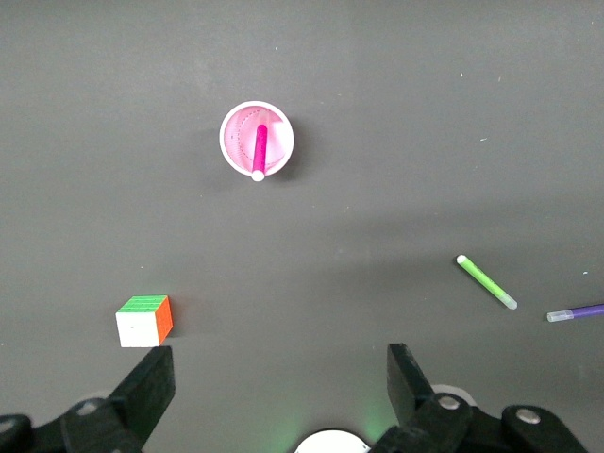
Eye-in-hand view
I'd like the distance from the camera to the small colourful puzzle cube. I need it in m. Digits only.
0.555
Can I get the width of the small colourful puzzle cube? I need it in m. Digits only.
0.084
